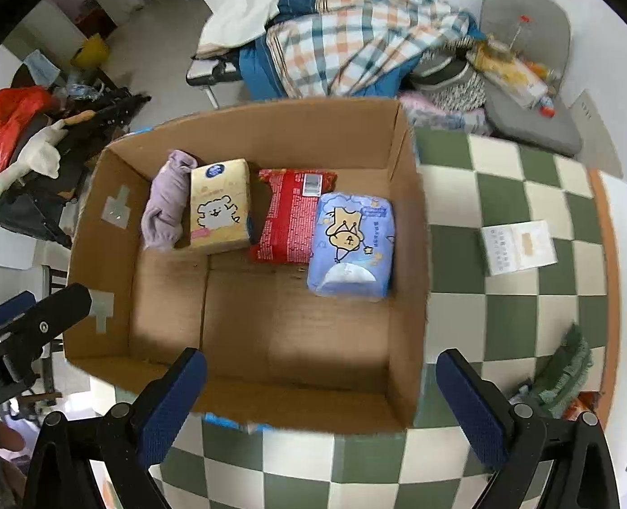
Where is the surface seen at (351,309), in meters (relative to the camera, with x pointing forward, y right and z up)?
(0.267, 0.037, -0.054)

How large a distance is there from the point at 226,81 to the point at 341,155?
0.82 meters

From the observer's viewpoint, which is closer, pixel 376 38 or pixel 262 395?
pixel 262 395

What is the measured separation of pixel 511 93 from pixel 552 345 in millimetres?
798

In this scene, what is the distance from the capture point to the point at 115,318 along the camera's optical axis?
27.4 cm

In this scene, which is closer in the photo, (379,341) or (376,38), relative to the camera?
(379,341)

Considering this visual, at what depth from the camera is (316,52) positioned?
63.0 centimetres

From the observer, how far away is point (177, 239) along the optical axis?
28.4 centimetres

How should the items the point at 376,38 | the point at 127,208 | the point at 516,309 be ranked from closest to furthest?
the point at 516,309 → the point at 127,208 → the point at 376,38

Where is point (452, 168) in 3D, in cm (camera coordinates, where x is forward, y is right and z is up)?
(29.3, 16.6, 10.6)

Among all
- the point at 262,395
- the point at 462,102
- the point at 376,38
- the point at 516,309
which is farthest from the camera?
the point at 462,102

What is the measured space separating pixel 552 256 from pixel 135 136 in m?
0.49

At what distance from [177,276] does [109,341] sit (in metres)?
0.12

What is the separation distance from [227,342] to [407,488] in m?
0.27

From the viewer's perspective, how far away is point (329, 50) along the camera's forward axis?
0.61 m

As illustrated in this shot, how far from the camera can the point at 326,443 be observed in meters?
0.25

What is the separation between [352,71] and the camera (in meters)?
0.65

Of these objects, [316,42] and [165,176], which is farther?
[316,42]

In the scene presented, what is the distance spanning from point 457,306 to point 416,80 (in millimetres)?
725

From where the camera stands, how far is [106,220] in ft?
0.87

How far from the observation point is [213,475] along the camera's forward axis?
0.25m

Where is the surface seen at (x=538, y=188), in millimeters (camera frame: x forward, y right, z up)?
(273, 297, 94)

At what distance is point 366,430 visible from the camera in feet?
0.47
